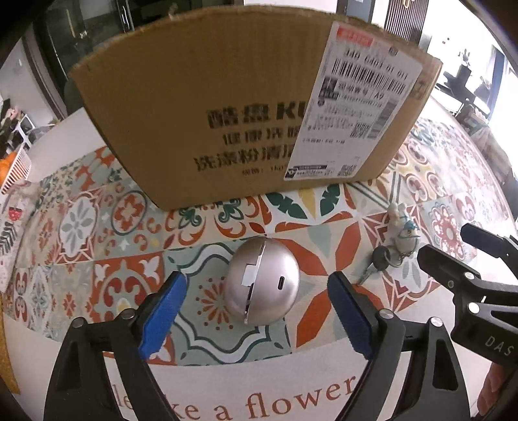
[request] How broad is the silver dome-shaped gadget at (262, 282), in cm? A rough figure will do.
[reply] 5 centimeters
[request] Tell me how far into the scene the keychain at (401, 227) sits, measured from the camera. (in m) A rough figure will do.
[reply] 0.15 meters
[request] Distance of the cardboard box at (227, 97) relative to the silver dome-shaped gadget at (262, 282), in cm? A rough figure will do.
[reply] 11 centimeters
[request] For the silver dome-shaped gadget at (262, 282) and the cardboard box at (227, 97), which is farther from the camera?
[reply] the silver dome-shaped gadget
